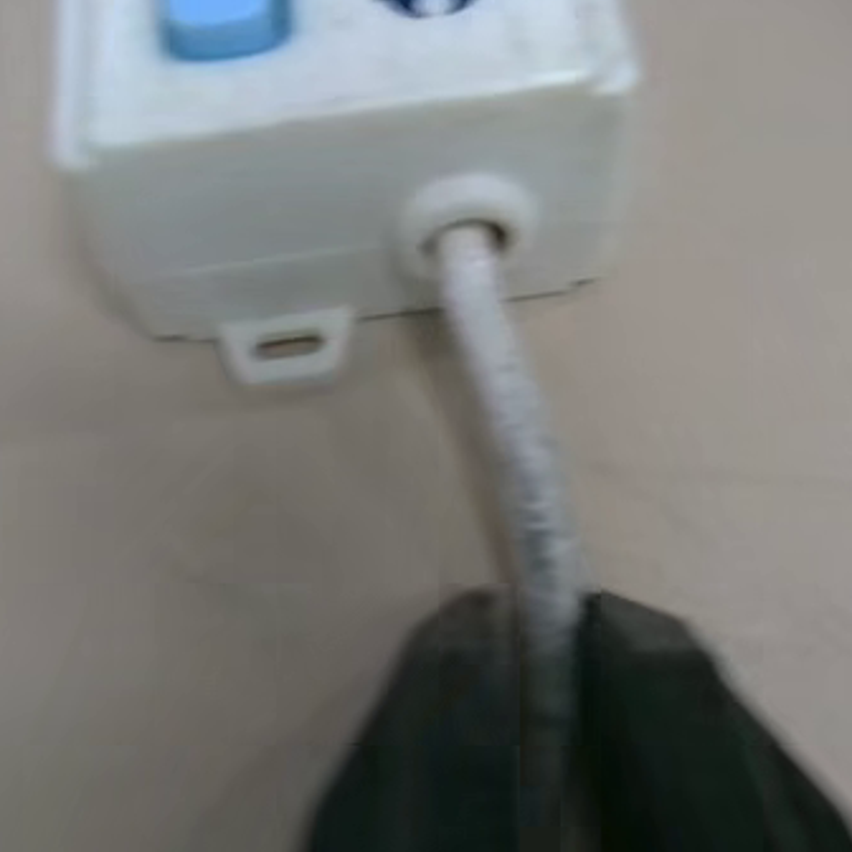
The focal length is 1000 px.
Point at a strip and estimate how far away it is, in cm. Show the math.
Location: (341, 140)
Edge pixels: (51, 136), (625, 136)
Apparent size = 625 − 51 = 574 px
Actual size ≈ 6.0 cm
Depth = focal length × actual size / apparent size = 1000 × 6.0 / 574 = 10.5 cm
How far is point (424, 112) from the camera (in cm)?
9.9
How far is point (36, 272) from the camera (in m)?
0.13
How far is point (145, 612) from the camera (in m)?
0.12
